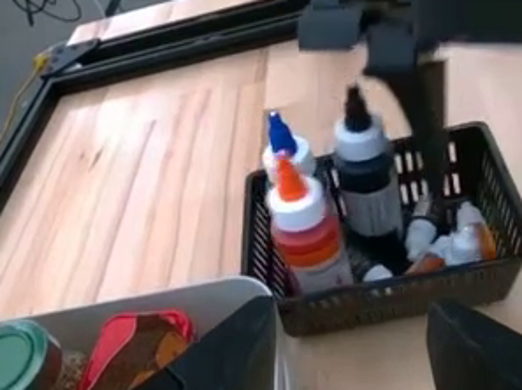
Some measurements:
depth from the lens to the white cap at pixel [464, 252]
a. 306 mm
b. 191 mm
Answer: a.
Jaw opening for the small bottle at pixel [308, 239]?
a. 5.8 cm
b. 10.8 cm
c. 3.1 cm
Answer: c.
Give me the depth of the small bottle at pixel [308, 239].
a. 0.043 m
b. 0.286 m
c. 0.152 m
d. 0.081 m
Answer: b.
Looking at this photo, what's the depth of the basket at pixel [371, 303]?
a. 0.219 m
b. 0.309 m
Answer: b.
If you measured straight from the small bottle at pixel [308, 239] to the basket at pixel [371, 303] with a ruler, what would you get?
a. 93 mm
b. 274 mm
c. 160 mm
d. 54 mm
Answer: d.
